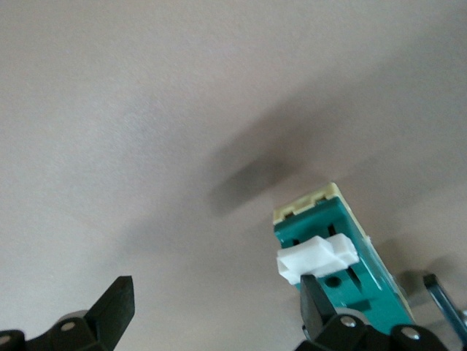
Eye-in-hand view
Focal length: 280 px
Is the switch left or right of the robot hand? Tell me briefly.
Answer:
The switch? right.
Relative to my fingertips, how far to the side is the lever? Answer in a sentence.
Answer:
I'd say 0.052 metres right.
How far is the lever displaced vertically from the end effector's aim, in the end effector frame? Tell me briefly.
Answer:
Approximately 0.021 metres up.
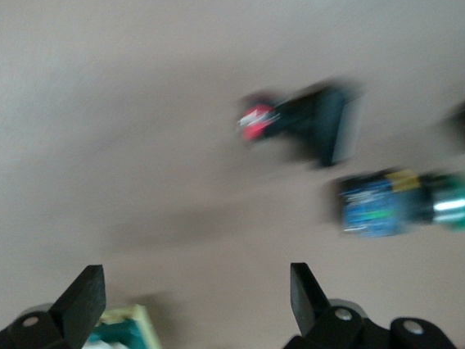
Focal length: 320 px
Is the switch at (123,328) left or right of the robot hand? Tell me briefly.
Answer:
The switch at (123,328)? left.
How far is the switch at (123,328) displaced vertically from the end effector's aim, in the end effector frame? Tell me briefly.
Answer:
Approximately 0.093 metres down.
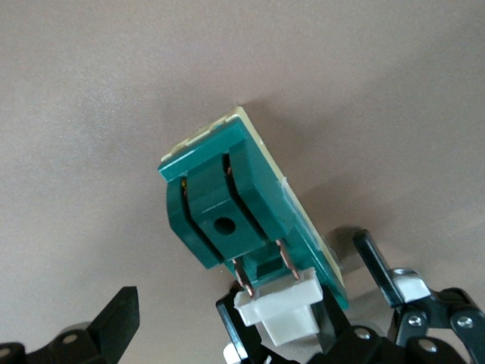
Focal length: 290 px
How far is the switch at (228,205) displaced vertically from the end effector's aim, in the end effector frame? Tell me briefly.
Answer:
Approximately 0.057 metres up.
